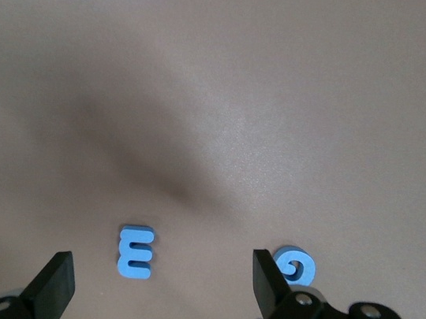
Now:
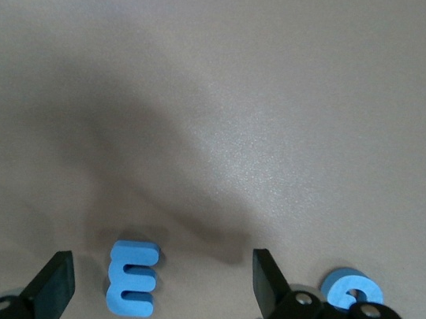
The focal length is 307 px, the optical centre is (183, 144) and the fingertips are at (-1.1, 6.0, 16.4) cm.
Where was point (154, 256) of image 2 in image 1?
[151, 236]
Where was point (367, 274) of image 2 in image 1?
[305, 250]
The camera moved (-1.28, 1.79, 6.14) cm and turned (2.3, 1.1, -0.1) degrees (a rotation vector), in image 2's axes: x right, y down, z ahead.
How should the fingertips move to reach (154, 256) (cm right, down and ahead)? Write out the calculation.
Match in image 1: (151, 236)
Lens distortion: small
Without the rotation = (151, 236) rotated by (-2.3, -1.1, 0.1) degrees = (144, 250)
Parallax in x = 144 − 154 = -10 px
Pixels from centre = 144 − 183 = -39 px
Depth = (focal length × move right − pixels from centre × move ahead) / parallax = (307 × (-1.28) − (-39) × 6.14) / (-10) = (-392.96 − (-239.46)) / (-10) = -153.5 / (-10) = 15.3 cm
Right of the camera = (x − centre x) × depth / focal length = (154 − 183) × 15.3 / 307 = -1.4 cm
Down from the camera = (y − centre y) × depth / focal length = (256 − 144) × 15.3 / 307 = 5.6 cm
Offset = (right, down, depth) − fingertips = (-1.4, 5.6, 15.3) − (-1.1, 6.0, 16.4) = (-0.3, -0.4, -1.1) cm
Between the fingers? yes
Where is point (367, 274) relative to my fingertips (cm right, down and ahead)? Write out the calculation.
Match in image 1: (305, 250)
Lens distortion: small
Without the rotation = (305, 250) rotated by (-2.3, -1.1, 0.1) degrees = (300, 263)
Parallax in x = 300 − 367 = -67 px
Pixels from centre = 300 − 183 = 117 px
Depth = (focal length × move right − pixels from centre × move ahead) / parallax = (307 × (-1.28) − 117 × 6.14) / (-67) = (-392.96 − 718.38) / (-67) = -1111.34 / (-67) = 16.6 cm
Right of the camera ≈ 10.1 cm
Down from the camera ≈ 7.1 cm
Offset = (right, down, depth) − fingertips = (10.1, 7.1, 16.6) − (-1.1, 6.0, 16.4) = (11.2, 1.1, 0.2) cm
Between the fingers? no
